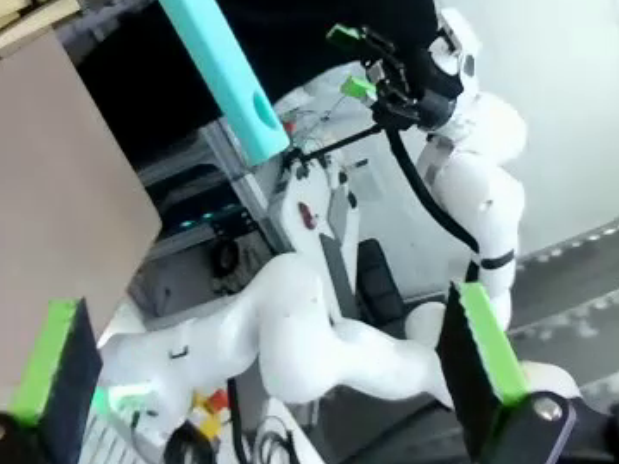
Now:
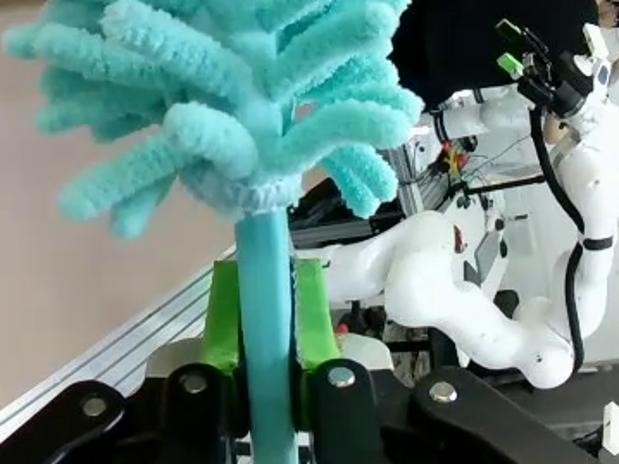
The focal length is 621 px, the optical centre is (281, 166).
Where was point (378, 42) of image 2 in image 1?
moved
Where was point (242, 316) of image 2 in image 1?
moved
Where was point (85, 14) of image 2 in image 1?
moved
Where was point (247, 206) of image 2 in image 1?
moved
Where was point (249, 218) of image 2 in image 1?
moved
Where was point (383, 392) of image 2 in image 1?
on the gripper
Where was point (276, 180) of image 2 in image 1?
moved
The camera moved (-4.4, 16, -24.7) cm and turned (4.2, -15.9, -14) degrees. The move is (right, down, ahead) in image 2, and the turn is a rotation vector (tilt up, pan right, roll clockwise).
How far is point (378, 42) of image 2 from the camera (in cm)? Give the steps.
In image 1: it moved, so can't triangulate
Depth: about 10.0 cm
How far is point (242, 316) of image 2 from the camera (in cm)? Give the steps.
In image 1: it moved, so can't triangulate
Depth: about 11.9 cm
